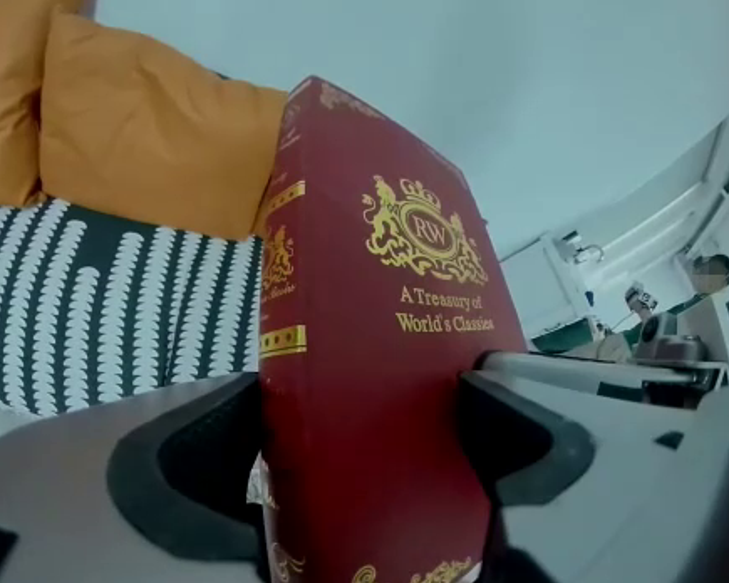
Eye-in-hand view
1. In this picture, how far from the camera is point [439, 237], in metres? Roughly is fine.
The distance between the lens and point [439, 237] is 0.13 m.
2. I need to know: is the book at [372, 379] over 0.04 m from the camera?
Yes.
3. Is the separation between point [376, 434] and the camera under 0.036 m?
No.
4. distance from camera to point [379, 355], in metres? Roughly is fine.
The camera is separated from point [379, 355] by 0.09 m.
